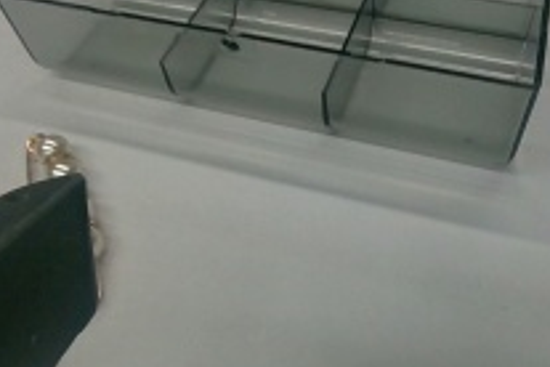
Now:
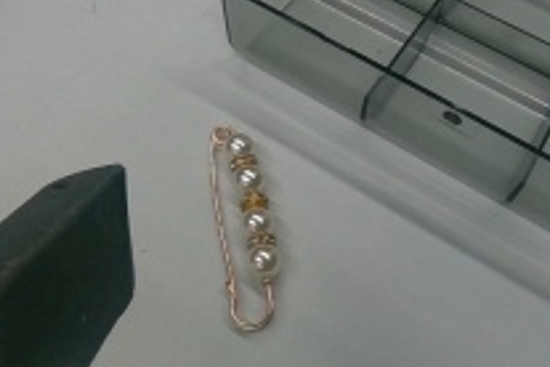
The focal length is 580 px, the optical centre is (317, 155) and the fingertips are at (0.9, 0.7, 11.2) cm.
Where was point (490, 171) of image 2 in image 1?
[311, 105]
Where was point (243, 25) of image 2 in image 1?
[41, 35]
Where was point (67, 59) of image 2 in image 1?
out of view
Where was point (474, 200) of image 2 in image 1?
[302, 138]
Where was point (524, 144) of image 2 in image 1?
[324, 49]
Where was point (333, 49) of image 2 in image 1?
[122, 20]
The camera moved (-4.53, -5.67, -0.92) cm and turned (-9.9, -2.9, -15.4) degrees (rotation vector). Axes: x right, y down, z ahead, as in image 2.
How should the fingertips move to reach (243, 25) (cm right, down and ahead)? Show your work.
Match in image 1: (41, 35)
Lens distortion: small
Without the rotation = (41, 35) rotated by (9.9, 2.9, 15.4) degrees = (117, -139)
Disparity in y = -139 − 25 = -164 px
Pixels from centre = -139 − 155 = -294 px
Depth = (focal length × move down − pixels from centre × move ahead) / disparity = (580 × (-5.67) − (-294) × (-0.92)) / (-164) = (-3288.6 − 270.48) / (-164) = -3559.08 / (-164) = 21.7 cm
Right of the camera = (x − centre x) × depth / focal length = (243 − 317) × 21.7 / 580 = -2.8 cm
Down from the camera = (y − centre y) × depth / focal length = (25 − 155) × 21.7 / 580 = -4.9 cm
From the fingertips = (right, down, depth) − fingertips = (-2.8, -4.9, 21.7) − (0.9, 0.7, 11.2) = (-3.7, -5.6, 10.5) cm
Would the fingertips close on that exact spot? no
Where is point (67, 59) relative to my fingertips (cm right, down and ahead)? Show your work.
Match in image 1: out of view, so can't triangulate
Depth ≈ 23.1 cm
Right of the camera = (x − centre x) × depth / focal length = (67 − 317) × 23.1 / 580 = -10.0 cm
Down from the camera = (y − centre y) × depth / focal length = (59 − 155) × 23.1 / 580 = -3.8 cm
From the fingertips = (right, down, depth) − fingertips = (-10.0, -3.8, 23.1) − (0.9, 0.7, 11.2) = (-10.9, -4.5, 11.9) cm
Would the fingertips close on that exact spot? no
